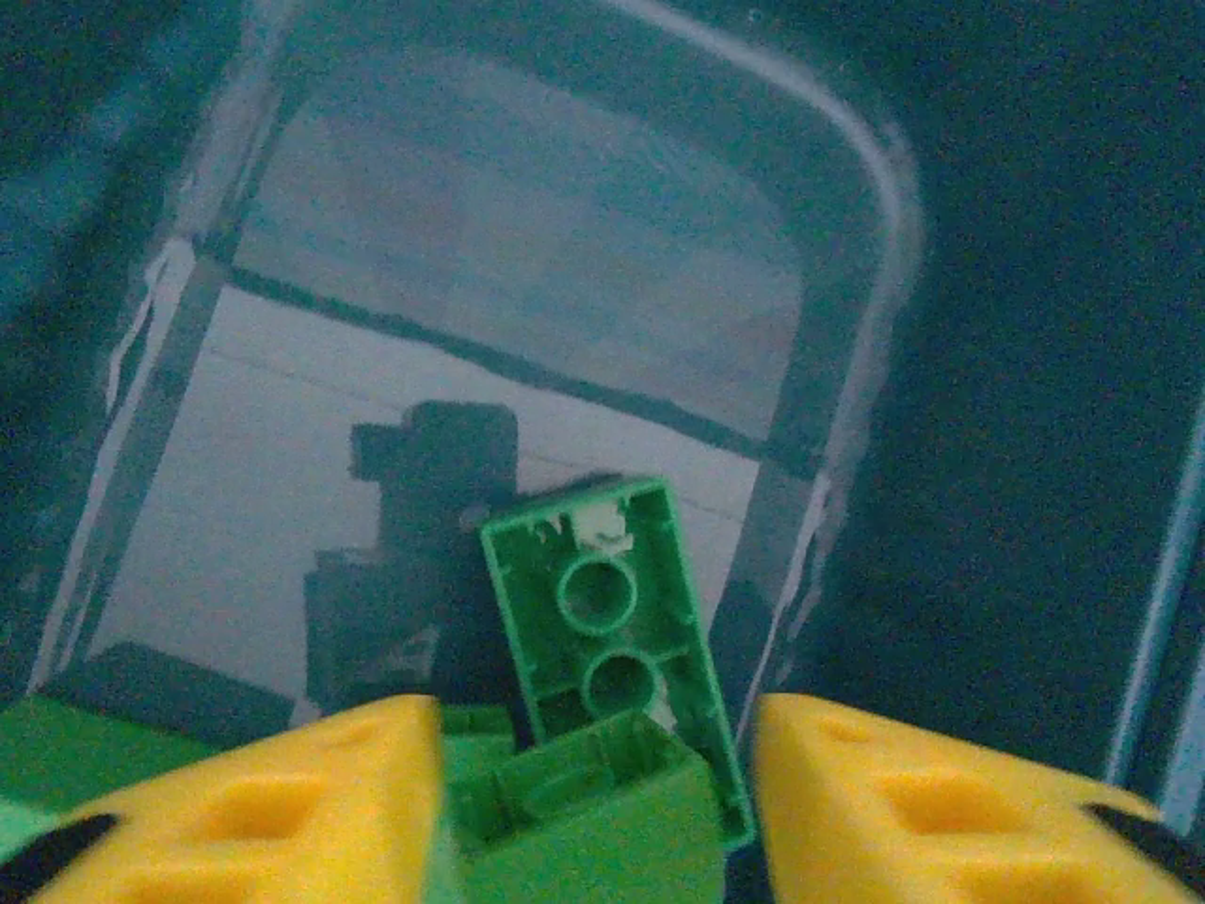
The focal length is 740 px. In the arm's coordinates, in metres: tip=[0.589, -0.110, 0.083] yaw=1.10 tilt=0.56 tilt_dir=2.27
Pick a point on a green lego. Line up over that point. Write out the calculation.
Green lego: pixel (588, 565)
Spot straight below the gripper: (588, 721)
Offset right in the image: about 0.006 m
Offset up in the image: about 0.017 m
Image right, in the arm's axes = (cos(yaw), sin(yaw)) = (cos(1.10), sin(1.10)) = (0.454, 0.891)
Image up, in the arm's axes = (-sin(yaw), cos(yaw)) = (-0.891, 0.454)
Move = offset right * image right + offset up * image up = 0.006 * (0.454, 0.891) + 0.017 * (-0.891, 0.454) = (-0.012, 0.013) m
Goal = tip + move = (0.589, -0.110) + (-0.012, 0.013) = (0.577, -0.097) m
Distance to move = sqrt((-0.012)^2 + 0.013^2) = 0.018 m
Already lined up (within 0.02 m)? 0.018 < 0.02, so yes
